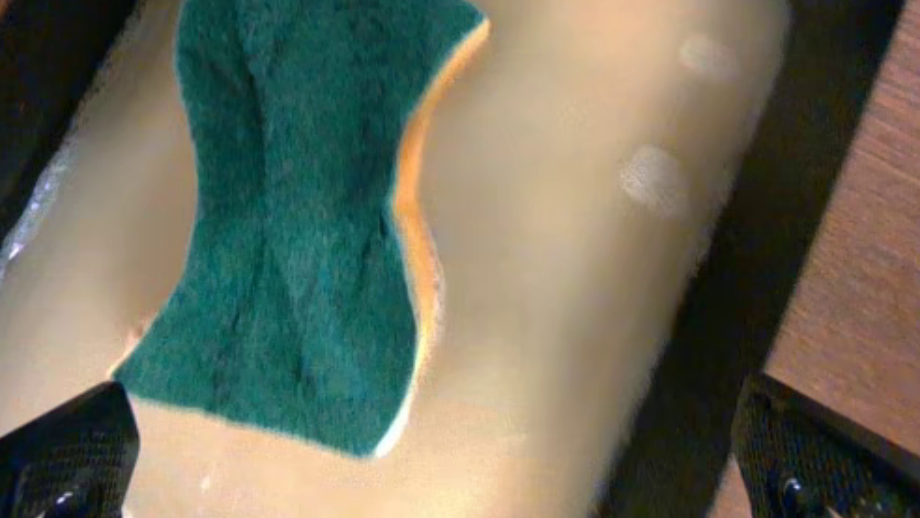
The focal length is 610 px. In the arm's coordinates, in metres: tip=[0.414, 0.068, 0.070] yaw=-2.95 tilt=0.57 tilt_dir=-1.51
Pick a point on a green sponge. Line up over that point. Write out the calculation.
Green sponge: at (318, 40)
Where the gripper would land: (416, 366)
Error right in the image ~ -0.024 m
Error up in the image ~ 0.076 m
Image right, in the arm's axes = (cos(yaw), sin(yaw)) = (cos(-2.95), sin(-2.95)) = (-0.982, -0.190)
Image up, in the arm's axes = (-sin(yaw), cos(yaw)) = (0.190, -0.982)
Move = error right * image right + error up * image up = -0.024 * (-0.982, -0.190) + 0.076 * (0.190, -0.982) = (0.038, -0.070) m
Target = tip + move = (0.414, 0.068) + (0.038, -0.070) = (0.452, -0.002) m
Distance to move = sqrt(0.038**2 + (-0.070)**2) = 0.080 m
Lined up before moving (within 0.02 m)? 0.080 >= 0.02, so no
